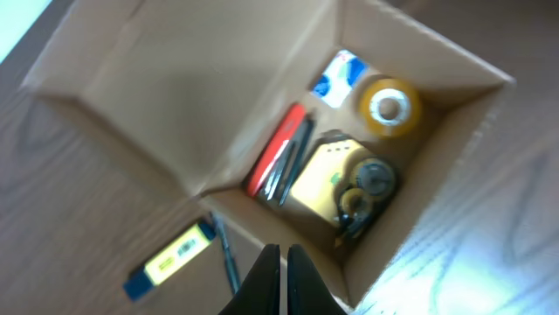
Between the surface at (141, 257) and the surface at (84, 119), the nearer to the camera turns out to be the surface at (84, 119).
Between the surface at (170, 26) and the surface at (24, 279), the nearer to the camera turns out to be the surface at (170, 26).
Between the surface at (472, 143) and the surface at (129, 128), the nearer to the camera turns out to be the surface at (472, 143).
